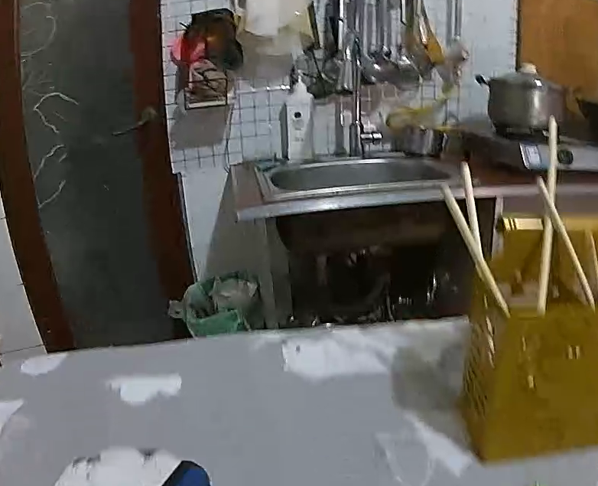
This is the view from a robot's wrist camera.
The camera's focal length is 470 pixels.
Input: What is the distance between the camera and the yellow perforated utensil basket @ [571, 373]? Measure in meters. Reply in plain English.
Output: From the viewpoint of this photo, the yellow perforated utensil basket @ [571, 373] is 0.270m away.
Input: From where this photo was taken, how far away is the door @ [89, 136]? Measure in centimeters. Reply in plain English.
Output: From the lens, the door @ [89, 136] is about 143.2cm away.
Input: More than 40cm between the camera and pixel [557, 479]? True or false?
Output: false
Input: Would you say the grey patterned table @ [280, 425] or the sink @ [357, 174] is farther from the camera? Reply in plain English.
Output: Of the grey patterned table @ [280, 425] and the sink @ [357, 174], the more remote from the camera is the sink.
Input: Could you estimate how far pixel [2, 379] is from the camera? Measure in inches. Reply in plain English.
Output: Pixel [2, 379] is at a depth of 17.6in.
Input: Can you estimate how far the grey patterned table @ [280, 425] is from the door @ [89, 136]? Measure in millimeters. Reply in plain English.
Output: The distance separating the door @ [89, 136] and the grey patterned table @ [280, 425] is roughly 1369mm.
